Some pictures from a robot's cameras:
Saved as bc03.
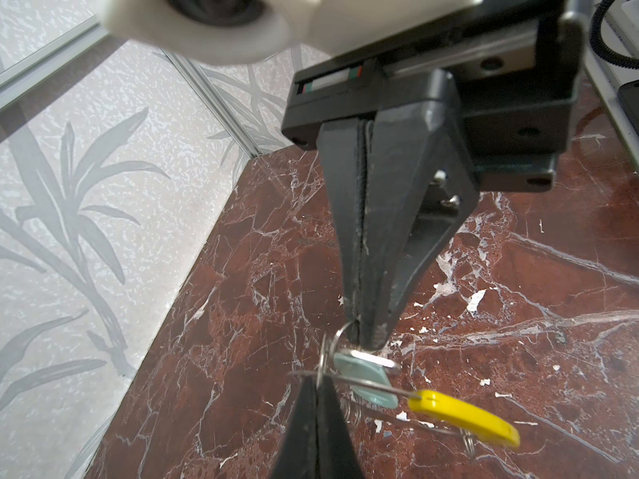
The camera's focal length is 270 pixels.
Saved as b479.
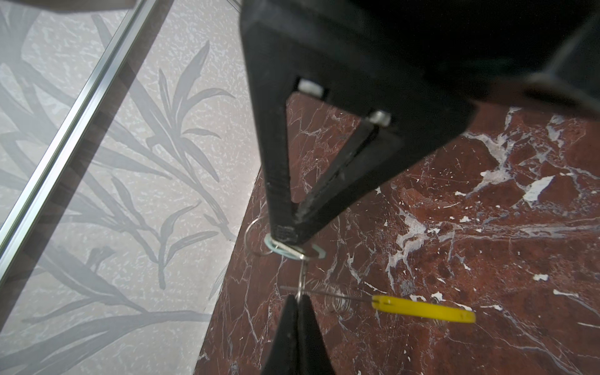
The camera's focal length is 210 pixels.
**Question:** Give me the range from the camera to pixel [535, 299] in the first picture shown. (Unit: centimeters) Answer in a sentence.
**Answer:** I'd estimate 25.9 cm.

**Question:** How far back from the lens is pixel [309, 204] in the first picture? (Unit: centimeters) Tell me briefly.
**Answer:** Maybe 52.2 cm.

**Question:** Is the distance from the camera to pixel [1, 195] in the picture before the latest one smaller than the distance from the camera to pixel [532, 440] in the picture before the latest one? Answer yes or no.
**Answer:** No.

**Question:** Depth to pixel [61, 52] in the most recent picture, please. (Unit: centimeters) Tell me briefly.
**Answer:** 41.0 cm from the camera.

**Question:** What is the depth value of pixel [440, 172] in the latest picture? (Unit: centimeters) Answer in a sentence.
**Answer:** That's 26.2 cm.

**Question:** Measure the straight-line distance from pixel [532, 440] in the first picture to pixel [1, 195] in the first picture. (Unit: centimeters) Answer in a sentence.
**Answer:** That's roughly 71.2 cm.

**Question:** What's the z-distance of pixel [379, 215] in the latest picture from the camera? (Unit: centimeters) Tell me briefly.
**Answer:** About 30.1 cm.

